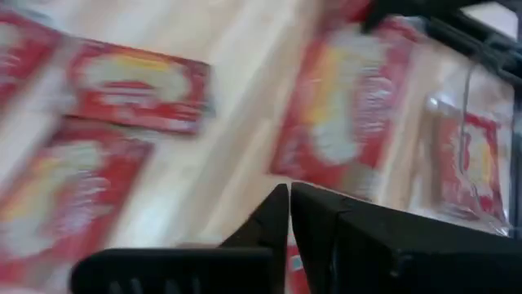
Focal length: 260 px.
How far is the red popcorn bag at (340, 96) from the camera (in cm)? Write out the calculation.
Actual size ≈ 16.1 cm
Edges: (297, 84), (396, 112)
Size in the image = √((396 − 297)² + (112 − 84)²) = 103 px
Depth = focal length × actual size ÷ size in the image = 260 × 16.1 ÷ 103 = 40.6 cm
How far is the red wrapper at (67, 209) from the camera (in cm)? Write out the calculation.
Actual size ≈ 10.5 cm
Edges: (14, 183), (109, 231)
Size in the image = √((109 − 14)² + (231 − 183)²) = 106 px
Depth = focal length × actual size ÷ size in the image = 260 × 10.5 ÷ 106 = 25.8 cm
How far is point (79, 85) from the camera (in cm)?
30.5
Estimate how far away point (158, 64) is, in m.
0.335
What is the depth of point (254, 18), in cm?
41.9
